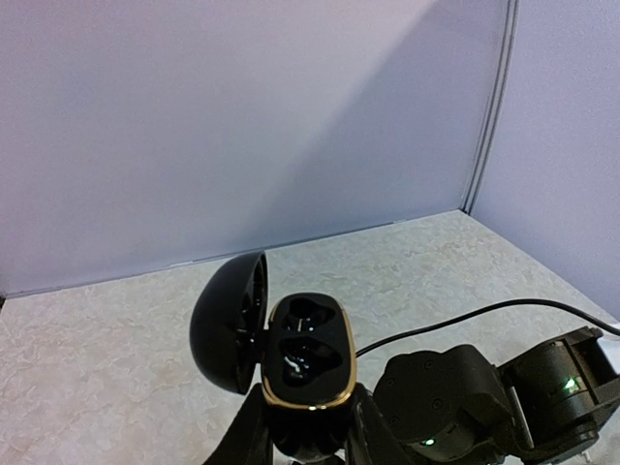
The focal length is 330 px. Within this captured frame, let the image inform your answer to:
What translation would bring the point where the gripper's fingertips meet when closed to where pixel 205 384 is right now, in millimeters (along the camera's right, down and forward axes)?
(-126, 141, 272)

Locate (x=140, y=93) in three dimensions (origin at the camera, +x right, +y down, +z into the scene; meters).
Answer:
(-0.243, -0.196, 0.414)

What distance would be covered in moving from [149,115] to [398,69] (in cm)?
47.3

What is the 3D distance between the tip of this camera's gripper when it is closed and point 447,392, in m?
0.099

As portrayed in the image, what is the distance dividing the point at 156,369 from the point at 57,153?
0.345 metres

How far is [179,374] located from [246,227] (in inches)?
12.23

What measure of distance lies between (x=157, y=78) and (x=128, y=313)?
0.354 meters

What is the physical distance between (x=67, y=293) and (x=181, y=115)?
1.169ft

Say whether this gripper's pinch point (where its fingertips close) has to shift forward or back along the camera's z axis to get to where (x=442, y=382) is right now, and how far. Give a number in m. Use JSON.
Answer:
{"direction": "forward", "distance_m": 0.064}

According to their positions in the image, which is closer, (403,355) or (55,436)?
(403,355)

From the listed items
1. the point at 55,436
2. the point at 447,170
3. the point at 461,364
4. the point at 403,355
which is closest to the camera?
the point at 461,364

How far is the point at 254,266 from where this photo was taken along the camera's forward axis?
3.80 inches

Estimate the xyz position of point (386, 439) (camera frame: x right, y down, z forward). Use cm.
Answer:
(1.8, 4.8, 6.3)

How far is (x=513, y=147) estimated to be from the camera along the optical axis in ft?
2.491

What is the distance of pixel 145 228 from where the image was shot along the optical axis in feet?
1.698

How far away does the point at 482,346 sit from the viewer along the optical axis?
446mm

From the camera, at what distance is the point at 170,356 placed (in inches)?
15.36

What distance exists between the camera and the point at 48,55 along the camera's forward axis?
0.318 metres

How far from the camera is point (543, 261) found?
0.718 metres

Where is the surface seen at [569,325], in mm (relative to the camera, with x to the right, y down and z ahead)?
(509, 191, 482)

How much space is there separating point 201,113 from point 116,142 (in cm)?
14.0

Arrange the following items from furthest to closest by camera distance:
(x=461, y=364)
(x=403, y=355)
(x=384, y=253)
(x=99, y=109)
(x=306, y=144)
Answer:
(x=384, y=253) → (x=306, y=144) → (x=99, y=109) → (x=403, y=355) → (x=461, y=364)

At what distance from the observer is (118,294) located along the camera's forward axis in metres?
0.476

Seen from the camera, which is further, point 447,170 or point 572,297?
point 447,170

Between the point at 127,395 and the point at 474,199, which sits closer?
the point at 127,395

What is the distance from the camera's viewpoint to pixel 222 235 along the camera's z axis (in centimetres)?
59.8

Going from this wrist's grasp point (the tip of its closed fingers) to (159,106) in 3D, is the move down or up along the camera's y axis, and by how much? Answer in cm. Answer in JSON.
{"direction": "up", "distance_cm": 23.4}
